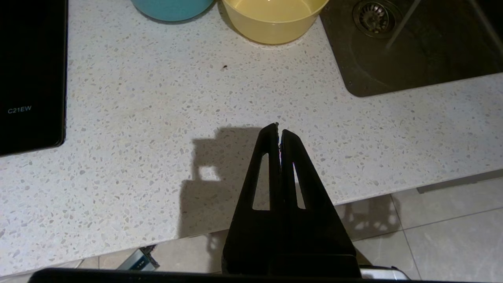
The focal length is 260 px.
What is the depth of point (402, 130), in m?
0.260
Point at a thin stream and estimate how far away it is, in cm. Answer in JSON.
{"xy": [406, 20], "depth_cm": 30.9}
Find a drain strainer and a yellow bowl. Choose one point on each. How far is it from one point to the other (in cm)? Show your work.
Drain strainer: at (376, 14), depth: about 31.1 cm
Yellow bowl: at (276, 26), depth: about 25.6 cm
Gap in the image plane: about 13.2 cm
Depth gap = 31.1 - 25.6 = 5.5 cm
Distance = sqrt(gap in the image plane^2 + depth gap^2) = sqrt(13.2^2 + 5.5^2) = 14.3 cm
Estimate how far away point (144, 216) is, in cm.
22.9
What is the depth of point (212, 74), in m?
0.277
